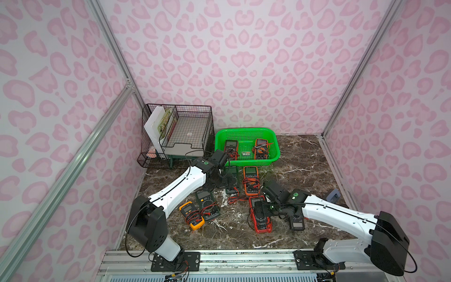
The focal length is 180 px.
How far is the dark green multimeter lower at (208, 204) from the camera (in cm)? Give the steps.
Actual size ~ 9.2 cm
Opposite edges: (199, 206), (217, 201)
Size in pixels = sqrt((217 - 199)**2 + (206 - 201)**2) = 19 px
Depth = focal length * actual size / size in pixels = 180 * 9.2 / 19 = 87.2 cm
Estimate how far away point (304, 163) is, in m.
1.080
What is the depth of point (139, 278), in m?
0.716
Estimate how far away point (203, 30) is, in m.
0.796
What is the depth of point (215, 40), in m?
0.824
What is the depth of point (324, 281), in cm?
71.7
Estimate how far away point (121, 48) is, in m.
0.842
